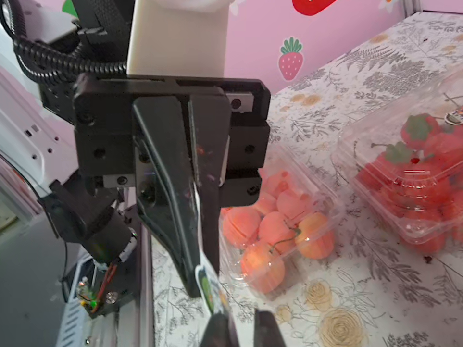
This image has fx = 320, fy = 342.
Suppose the picture is shown in a mirror. Does the lid label at pixel (457, 117) then appear on the right?
no

If the lid label at pixel (457, 117) were dragged vertically to the bottom of the photo, would the bottom-left quarter contain it?
no

